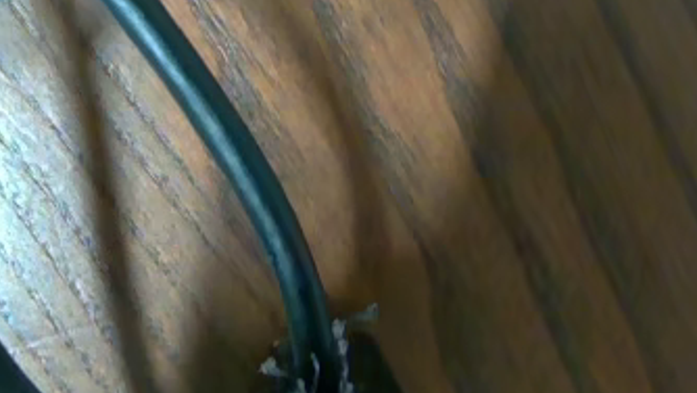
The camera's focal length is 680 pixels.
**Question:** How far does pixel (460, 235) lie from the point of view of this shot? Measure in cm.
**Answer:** 10.3

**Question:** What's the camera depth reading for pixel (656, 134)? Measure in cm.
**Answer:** 10.7

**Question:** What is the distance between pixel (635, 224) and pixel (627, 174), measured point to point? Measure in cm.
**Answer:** 0.8

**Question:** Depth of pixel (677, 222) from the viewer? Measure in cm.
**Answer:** 11.1

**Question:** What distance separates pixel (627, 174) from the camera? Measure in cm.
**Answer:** 10.7

